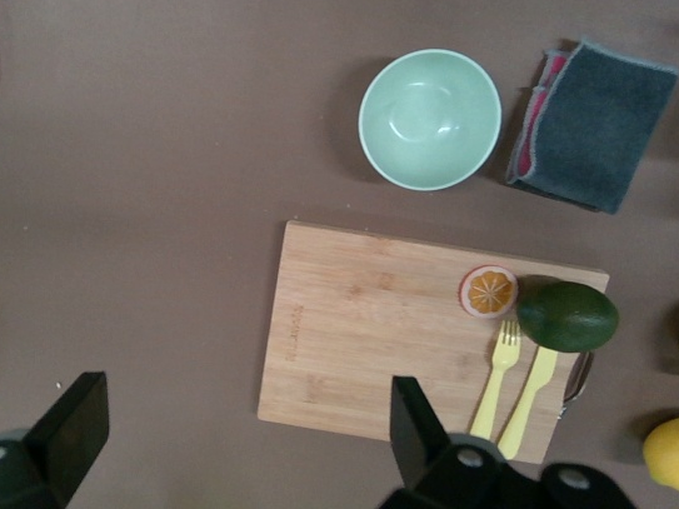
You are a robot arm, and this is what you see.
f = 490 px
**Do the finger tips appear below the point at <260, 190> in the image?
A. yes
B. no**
A

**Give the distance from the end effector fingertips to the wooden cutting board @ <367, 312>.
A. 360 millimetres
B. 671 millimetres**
A

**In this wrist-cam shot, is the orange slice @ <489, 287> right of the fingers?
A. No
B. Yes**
B

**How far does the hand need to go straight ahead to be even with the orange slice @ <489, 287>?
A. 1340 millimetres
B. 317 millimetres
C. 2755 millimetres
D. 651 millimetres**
B

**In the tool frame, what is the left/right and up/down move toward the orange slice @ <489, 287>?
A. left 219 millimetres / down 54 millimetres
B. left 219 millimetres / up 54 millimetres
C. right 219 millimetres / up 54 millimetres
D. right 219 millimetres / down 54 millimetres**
D

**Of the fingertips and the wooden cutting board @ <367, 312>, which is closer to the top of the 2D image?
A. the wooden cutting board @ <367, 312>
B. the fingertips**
A

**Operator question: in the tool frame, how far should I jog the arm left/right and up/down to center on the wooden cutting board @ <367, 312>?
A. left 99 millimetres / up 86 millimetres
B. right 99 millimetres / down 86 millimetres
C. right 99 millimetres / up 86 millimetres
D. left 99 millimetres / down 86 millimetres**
B

